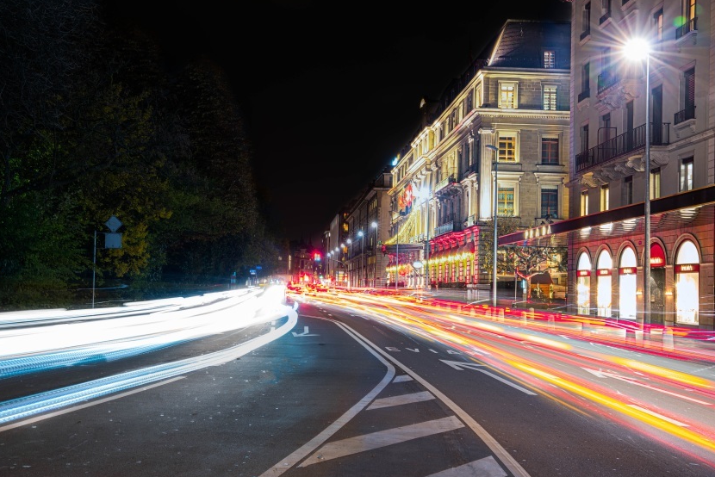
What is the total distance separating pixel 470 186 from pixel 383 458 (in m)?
58.1

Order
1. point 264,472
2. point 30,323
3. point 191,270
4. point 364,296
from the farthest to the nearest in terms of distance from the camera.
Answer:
point 364,296
point 191,270
point 30,323
point 264,472

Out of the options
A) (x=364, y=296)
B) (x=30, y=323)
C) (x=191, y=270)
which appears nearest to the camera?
(x=30, y=323)

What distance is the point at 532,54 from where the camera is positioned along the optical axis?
203 feet

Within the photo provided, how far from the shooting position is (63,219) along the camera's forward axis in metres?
30.2

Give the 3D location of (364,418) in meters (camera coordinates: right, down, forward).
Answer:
(0.10, 2.41, 9.13)

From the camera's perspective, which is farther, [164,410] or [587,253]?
[587,253]

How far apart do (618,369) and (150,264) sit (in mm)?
35055

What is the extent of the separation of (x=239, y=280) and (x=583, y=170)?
4768cm

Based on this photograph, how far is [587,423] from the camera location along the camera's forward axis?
926 cm

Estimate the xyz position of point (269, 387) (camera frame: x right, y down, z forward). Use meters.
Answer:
(-1.55, 2.60, 11.88)

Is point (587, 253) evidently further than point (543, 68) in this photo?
No

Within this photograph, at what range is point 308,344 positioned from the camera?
2068 centimetres

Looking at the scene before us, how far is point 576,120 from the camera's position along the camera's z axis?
42.2 m

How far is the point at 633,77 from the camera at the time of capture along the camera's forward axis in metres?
35.1

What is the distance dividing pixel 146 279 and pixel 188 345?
1053 inches

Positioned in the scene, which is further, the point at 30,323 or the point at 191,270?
the point at 191,270

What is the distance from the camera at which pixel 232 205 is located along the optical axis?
51.5 metres

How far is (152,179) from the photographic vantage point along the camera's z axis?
112ft

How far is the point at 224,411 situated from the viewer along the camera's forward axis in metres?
9.45

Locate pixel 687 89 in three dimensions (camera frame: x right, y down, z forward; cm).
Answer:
(1476, -666, 3119)

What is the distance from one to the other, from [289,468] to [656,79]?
32.4 metres

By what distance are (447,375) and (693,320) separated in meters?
20.9
